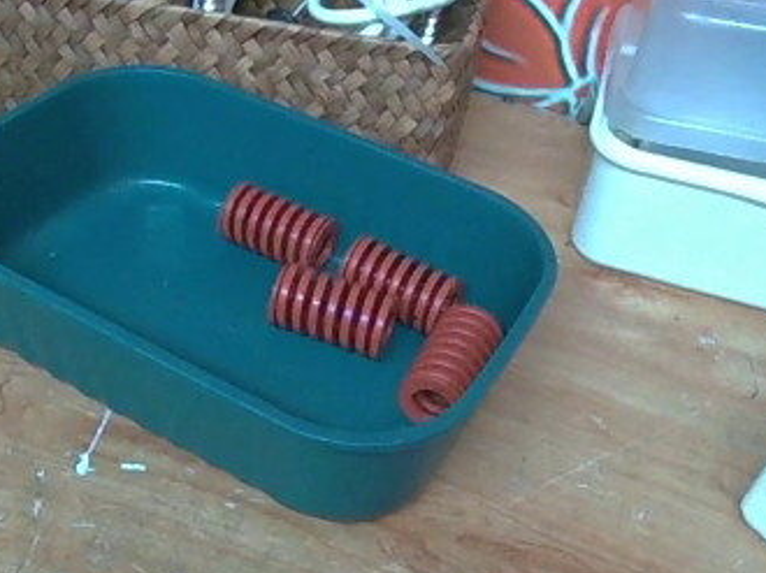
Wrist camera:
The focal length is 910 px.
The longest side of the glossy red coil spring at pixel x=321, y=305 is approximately 5.4 cm.
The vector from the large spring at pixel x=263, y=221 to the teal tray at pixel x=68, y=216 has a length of 9.8 cm.
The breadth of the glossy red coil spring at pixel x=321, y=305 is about 2.6 cm.
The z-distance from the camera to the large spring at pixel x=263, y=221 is 42.5 cm.
